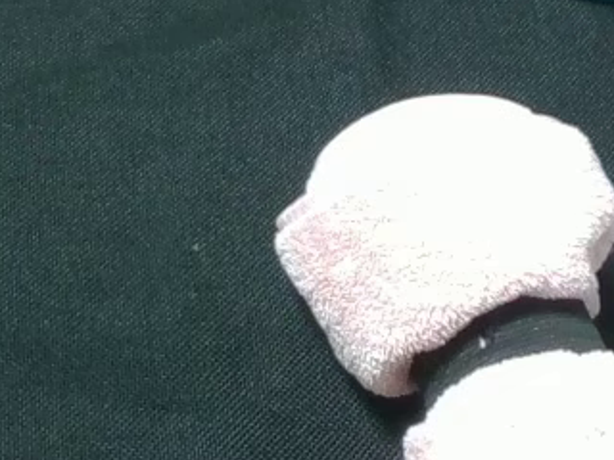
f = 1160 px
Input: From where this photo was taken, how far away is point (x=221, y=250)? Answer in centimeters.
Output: 41.0 cm
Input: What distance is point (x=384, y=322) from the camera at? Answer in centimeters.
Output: 33.7 cm
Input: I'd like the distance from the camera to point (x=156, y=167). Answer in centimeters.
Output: 42.8 cm
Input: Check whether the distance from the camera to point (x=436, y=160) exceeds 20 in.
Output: no
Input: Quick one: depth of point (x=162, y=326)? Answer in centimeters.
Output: 39.1 cm
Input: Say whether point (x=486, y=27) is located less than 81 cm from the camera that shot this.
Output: yes
